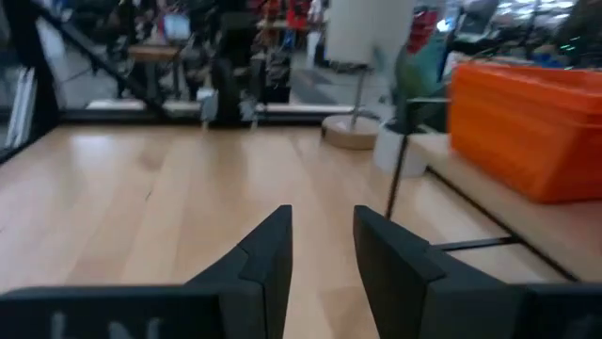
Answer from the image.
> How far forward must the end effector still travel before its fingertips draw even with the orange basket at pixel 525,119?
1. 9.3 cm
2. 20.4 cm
1
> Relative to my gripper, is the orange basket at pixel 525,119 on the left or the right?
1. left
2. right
2
